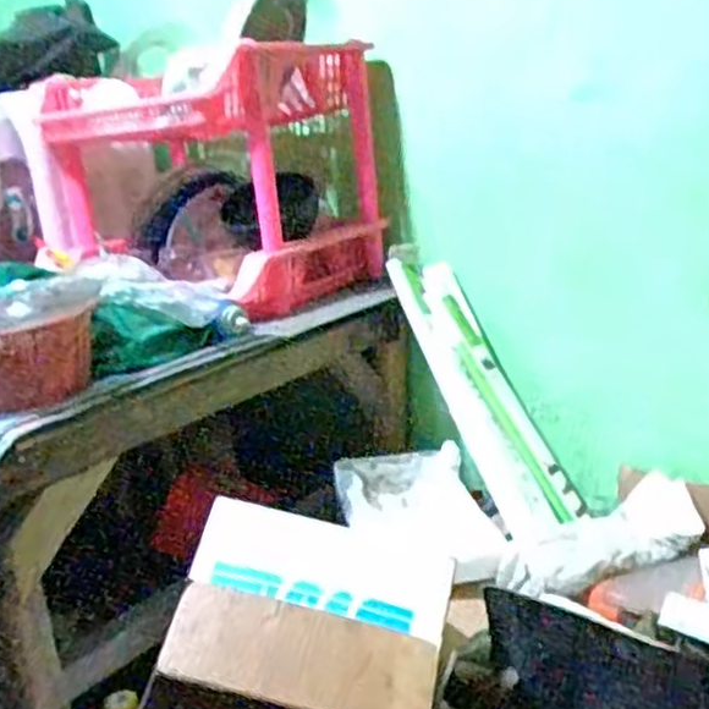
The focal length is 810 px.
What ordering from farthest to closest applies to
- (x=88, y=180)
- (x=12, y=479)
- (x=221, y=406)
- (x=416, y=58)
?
(x=88, y=180) > (x=416, y=58) > (x=221, y=406) > (x=12, y=479)

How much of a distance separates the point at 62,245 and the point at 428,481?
0.686 metres

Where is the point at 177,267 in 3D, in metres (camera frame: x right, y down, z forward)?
(-0.275, -0.136, 1.260)

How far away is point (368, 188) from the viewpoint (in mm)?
1248

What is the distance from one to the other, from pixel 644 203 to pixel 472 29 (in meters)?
0.340

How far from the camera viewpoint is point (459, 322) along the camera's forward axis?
3.797ft

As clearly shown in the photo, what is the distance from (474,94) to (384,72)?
13.8 cm

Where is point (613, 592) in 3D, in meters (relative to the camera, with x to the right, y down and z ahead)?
(0.324, 0.298, 1.005)

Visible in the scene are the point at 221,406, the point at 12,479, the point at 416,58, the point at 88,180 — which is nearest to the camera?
the point at 12,479

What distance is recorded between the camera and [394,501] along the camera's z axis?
119.6 cm

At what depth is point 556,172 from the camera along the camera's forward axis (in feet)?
3.741

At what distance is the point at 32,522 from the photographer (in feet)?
2.744

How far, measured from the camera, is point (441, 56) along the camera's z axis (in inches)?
45.55

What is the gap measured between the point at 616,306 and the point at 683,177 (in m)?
0.193

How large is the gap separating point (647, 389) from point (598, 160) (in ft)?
1.066

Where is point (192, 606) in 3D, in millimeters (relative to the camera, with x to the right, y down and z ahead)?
(-162, 253, 805)

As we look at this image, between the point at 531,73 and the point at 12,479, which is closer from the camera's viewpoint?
the point at 12,479

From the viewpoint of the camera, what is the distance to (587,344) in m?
1.168

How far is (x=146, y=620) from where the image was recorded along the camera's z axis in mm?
1012

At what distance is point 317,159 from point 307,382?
1.235ft

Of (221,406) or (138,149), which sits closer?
(221,406)

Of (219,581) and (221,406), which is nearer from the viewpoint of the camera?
(219,581)

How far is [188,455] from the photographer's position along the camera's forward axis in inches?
40.04
